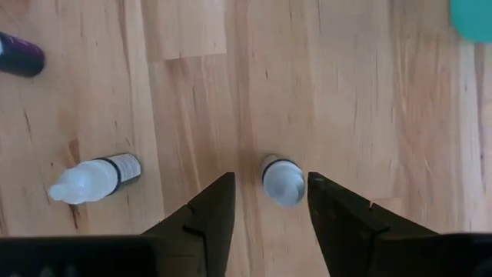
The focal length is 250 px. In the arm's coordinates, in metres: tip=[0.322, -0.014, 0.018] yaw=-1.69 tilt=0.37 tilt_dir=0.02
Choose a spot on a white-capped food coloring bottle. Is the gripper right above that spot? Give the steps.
White-capped food coloring bottle: pixel (282, 179)
Going straight down, the gripper lands at: (273, 181)
Offset right in the picture ≈ 0.004 m
Offset up in the picture ≈ 0.002 m
Picture right, in the arm's axes = (cos(yaw), sin(yaw)) = (cos(-1.69), sin(-1.69)) = (-0.119, -0.993)
Picture up, in the arm's axes = (-sin(yaw), cos(yaw)) = (0.993, -0.119)
Move = offset right * picture right + offset up * picture up = 0.004 * (-0.119, -0.993) + 0.002 * (0.993, -0.119) = (0.002, -0.004) m
New position = tip + move = (0.322, -0.014) + (0.002, -0.004) = (0.324, -0.018) m
Length of the move = sqrt(0.002^2 + (-0.004)^2) = 0.004 m
Lined up (within 0.02 m)? 0.004 < 0.02, so yes
